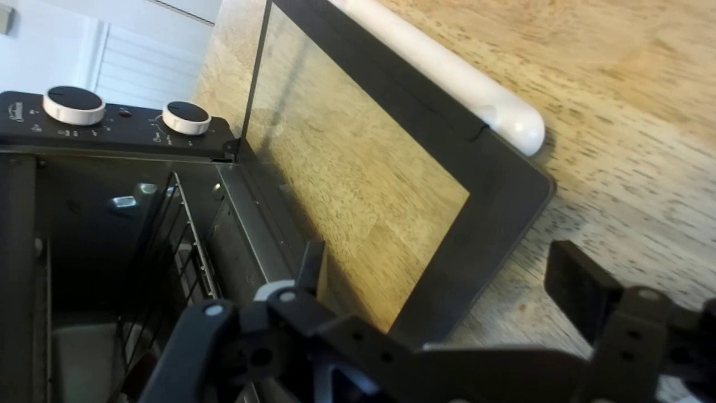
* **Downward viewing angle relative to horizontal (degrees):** 42°
